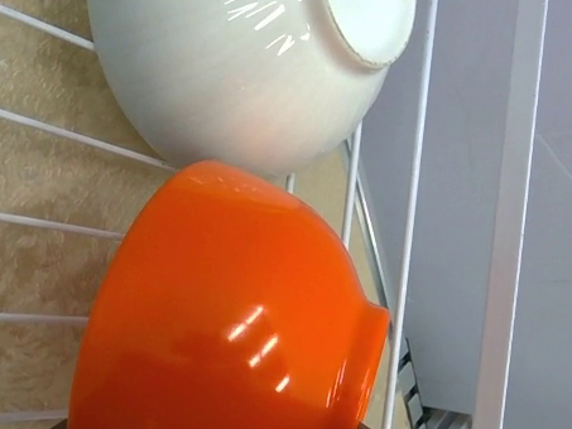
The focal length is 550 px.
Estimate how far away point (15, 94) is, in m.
0.187
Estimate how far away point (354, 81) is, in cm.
17.0
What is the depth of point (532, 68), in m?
0.190
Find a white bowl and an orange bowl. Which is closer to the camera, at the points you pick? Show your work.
White bowl: pixel (246, 61), depth ≈ 15.4 cm
Orange bowl: pixel (224, 351), depth ≈ 11.1 cm
Comparison: 11.1 < 15.4
Closer: orange bowl
